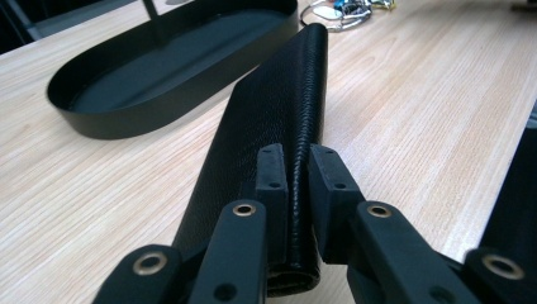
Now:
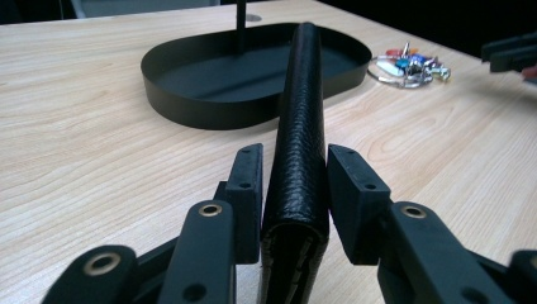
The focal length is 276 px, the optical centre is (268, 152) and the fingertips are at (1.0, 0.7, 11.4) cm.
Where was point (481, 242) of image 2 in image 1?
[412, 185]
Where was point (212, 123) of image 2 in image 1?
[135, 128]
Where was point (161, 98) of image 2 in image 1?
[78, 119]
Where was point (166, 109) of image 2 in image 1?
[85, 129]
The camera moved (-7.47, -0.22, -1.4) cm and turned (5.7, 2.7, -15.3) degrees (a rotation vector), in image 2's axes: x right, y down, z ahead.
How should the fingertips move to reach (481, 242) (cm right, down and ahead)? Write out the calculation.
Match in image 1: (412, 185)
Lens distortion: small
Without the rotation = (412, 185) rotated by (-5.7, -2.7, 15.3) degrees = (382, 247)
Parallax in x = 382 - 481 = -99 px
Pixels from centre = 382 - 268 = 114 px
Depth = (focal length * move right - pixels from centre * move ahead) / parallax = (276 * (-7.47) - 114 * (-1.4)) / (-99) = (-2061.72 - (-159.6)) / (-99) = -1902.12 / (-99) = 19.2 cm
Right of the camera: about 15.0 cm
Down from the camera: about 6.4 cm
From the fingertips = (right, down, depth) - fingertips = (15.0, 6.4, 19.2) - (1.0, 0.7, 11.4) = (14.0, 5.7, 7.8) cm
Between the fingers? no
